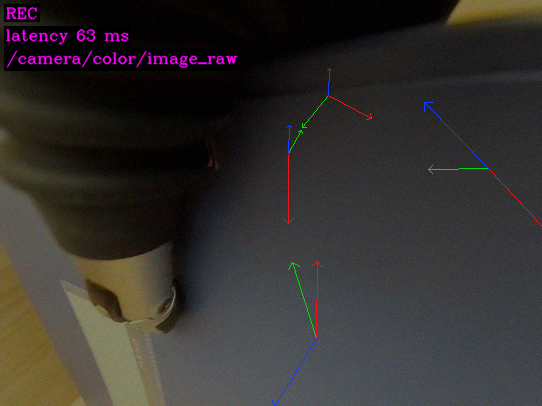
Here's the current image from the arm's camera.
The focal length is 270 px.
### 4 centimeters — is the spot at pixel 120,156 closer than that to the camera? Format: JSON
{"result": false}

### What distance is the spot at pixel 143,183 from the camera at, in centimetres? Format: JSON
{"result_cm": 7}

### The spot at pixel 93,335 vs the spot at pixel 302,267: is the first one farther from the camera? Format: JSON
{"result": true}

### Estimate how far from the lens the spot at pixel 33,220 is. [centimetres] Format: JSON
{"result_cm": 15}

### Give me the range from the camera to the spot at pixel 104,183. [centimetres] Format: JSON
{"result_cm": 7}

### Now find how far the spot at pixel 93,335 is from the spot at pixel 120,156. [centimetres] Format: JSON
{"result_cm": 15}

